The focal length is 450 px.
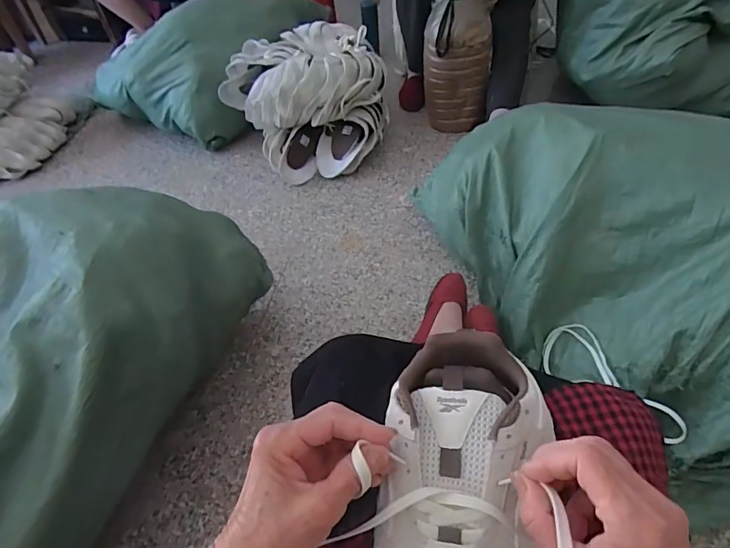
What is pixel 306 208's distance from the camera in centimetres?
122.7

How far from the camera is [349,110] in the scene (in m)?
1.26

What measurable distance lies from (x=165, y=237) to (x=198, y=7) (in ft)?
3.61

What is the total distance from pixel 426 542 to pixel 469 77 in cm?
126.6

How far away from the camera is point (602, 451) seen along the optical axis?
0.27 metres

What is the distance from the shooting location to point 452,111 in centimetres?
135.2

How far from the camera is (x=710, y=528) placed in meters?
0.65

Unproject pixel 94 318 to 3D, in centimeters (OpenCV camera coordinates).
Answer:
(-33.9, 5.6, 56.4)

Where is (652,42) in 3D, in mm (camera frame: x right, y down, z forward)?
(731, -589, 1136)

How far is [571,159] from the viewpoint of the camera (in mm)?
738

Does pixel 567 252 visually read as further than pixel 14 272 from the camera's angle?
Yes

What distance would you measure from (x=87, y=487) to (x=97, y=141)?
1.35 meters

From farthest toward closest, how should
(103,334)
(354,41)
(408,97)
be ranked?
1. (408,97)
2. (354,41)
3. (103,334)

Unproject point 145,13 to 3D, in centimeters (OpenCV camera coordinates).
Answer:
(-87.9, -104.1, 179.7)

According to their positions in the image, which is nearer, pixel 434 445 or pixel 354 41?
pixel 434 445

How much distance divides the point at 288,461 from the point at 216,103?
130.3 cm

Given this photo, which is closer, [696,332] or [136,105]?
[696,332]

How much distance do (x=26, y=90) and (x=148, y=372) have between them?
4.620ft

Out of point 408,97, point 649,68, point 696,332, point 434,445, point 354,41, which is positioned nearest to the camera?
point 434,445

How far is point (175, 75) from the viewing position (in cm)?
129.7

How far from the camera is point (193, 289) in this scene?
67.9 cm

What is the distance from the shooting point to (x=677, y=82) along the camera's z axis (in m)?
1.20

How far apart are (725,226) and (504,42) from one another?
0.83 m
